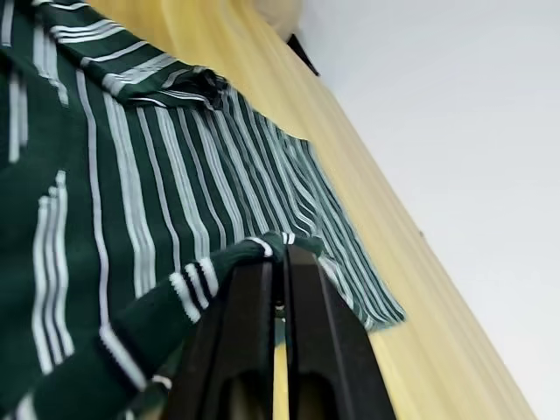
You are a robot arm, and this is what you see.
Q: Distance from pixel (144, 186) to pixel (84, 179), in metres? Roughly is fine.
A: 0.03
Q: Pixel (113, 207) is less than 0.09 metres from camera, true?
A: no
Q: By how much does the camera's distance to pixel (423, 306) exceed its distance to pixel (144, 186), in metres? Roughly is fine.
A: 0.25
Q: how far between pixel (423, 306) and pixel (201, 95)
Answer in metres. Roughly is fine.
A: 0.44
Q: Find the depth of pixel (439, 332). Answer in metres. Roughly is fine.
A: 0.41
